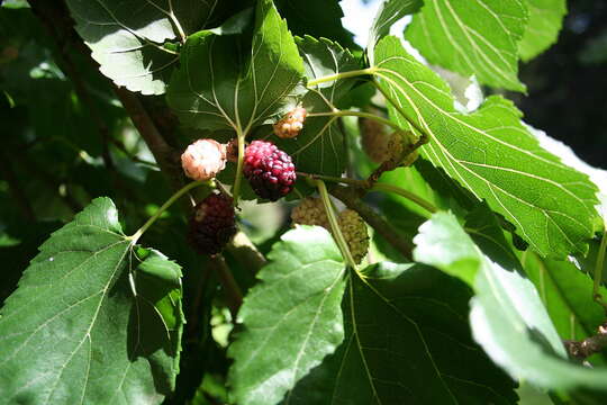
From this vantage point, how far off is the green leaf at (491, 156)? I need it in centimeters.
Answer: approx. 28 cm
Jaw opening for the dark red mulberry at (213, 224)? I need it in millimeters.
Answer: approx. 14 mm
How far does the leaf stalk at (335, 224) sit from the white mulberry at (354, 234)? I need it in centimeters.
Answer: approx. 2 cm
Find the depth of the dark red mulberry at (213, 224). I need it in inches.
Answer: approx. 11 in
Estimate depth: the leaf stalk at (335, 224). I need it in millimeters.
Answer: approx. 272 mm
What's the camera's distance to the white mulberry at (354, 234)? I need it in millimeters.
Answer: approx. 288 mm
